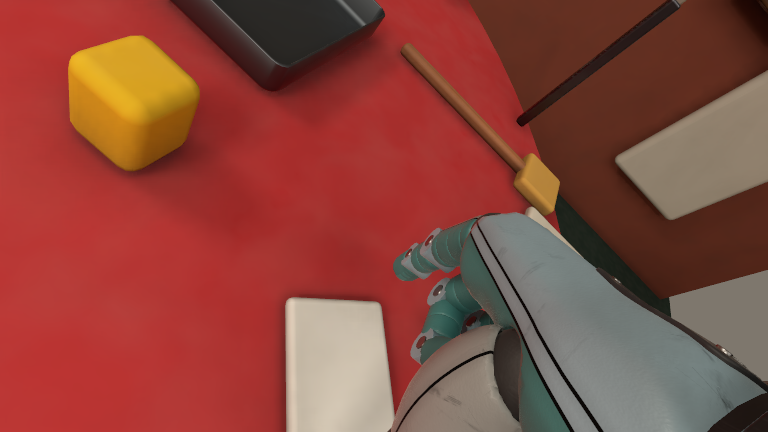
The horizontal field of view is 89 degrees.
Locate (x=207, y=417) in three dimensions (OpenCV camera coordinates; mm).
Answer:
(-76, 87, 168)

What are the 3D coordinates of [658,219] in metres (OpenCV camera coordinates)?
(1.439, 0.018, 2.050)

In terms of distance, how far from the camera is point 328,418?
18.8 cm

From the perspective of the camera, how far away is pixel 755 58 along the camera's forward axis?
151.9 centimetres

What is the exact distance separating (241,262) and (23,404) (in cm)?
9.6

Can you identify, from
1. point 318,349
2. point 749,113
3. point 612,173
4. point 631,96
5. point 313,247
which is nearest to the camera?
point 318,349

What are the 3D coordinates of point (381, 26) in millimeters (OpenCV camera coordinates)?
(-3, -193, 399)

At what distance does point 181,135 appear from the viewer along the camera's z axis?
20.0 cm

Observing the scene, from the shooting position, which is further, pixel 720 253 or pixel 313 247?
pixel 720 253

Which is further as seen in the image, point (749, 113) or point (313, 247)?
point (749, 113)

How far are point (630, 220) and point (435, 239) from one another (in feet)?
7.69

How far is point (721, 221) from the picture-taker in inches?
75.67

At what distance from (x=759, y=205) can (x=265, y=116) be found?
2388mm

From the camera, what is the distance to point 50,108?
188mm

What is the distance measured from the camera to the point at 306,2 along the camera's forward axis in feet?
1.12

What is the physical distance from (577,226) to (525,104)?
2.400 ft

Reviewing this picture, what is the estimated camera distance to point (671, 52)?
1620 mm

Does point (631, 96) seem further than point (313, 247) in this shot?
Yes

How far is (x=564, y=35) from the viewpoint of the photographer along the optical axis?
1748mm

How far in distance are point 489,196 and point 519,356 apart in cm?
29.3

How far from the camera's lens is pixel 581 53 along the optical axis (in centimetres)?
176.0

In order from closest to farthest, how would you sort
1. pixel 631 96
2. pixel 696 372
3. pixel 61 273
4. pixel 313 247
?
pixel 696 372, pixel 61 273, pixel 313 247, pixel 631 96

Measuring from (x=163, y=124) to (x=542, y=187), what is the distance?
0.35m
